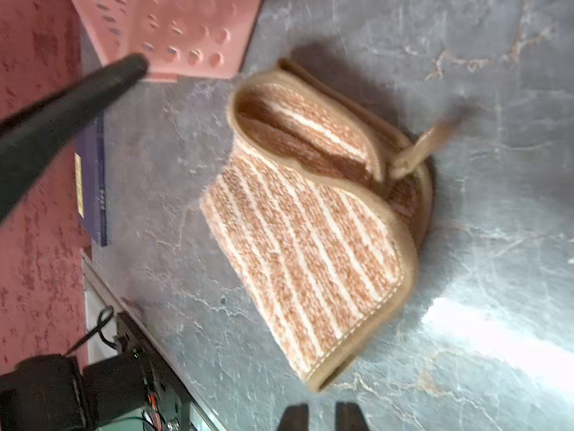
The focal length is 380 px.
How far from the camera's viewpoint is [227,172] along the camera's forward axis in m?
0.25

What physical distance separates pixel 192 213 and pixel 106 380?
220mm

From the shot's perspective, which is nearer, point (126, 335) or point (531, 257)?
point (531, 257)

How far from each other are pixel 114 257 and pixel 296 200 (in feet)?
1.42

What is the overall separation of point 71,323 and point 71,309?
0.086 ft

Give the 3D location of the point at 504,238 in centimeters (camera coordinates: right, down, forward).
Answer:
(8.8, 0.9, 14.8)

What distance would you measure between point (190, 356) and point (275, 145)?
0.27 m

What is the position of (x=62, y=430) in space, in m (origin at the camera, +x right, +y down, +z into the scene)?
(-0.212, 0.191, 0.387)

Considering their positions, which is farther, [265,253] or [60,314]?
[60,314]

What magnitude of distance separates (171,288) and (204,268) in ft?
0.27

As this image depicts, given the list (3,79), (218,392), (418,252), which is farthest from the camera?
(3,79)

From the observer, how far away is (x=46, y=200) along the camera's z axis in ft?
2.18

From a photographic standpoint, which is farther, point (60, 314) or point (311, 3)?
point (60, 314)

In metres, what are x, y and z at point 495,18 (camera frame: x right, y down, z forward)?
(0.081, -0.071, 0.142)

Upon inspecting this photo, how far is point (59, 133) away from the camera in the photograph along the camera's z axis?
13.0 cm

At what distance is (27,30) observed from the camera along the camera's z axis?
58.8cm

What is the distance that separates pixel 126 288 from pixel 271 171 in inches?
15.50

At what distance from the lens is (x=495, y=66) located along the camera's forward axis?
0.473ft

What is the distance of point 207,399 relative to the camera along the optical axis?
14.91 inches

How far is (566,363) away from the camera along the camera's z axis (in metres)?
0.14

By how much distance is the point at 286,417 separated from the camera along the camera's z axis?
0.09m

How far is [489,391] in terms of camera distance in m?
0.16

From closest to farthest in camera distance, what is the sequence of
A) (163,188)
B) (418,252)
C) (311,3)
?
(418,252), (311,3), (163,188)
